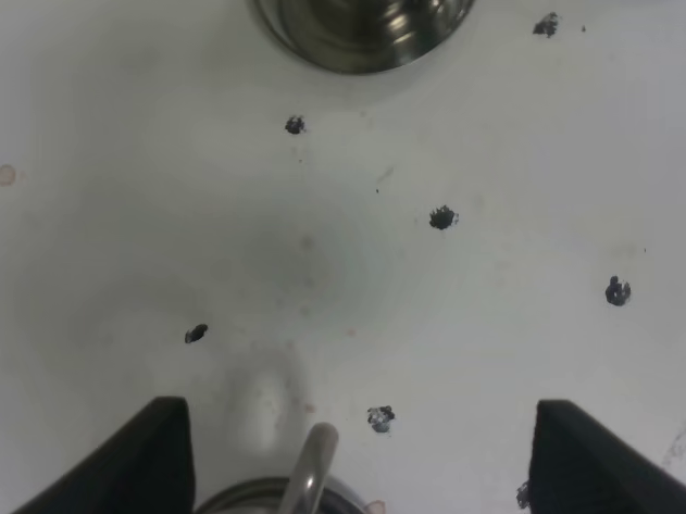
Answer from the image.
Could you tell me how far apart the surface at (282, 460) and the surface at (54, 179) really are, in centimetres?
17.5 centimetres
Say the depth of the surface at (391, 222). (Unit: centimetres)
29.6 centimetres
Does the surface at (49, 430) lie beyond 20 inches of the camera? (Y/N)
N
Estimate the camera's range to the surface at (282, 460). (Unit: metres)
0.294 metres
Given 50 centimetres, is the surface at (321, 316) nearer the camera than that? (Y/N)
Y
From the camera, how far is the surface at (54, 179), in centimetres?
32.7 centimetres
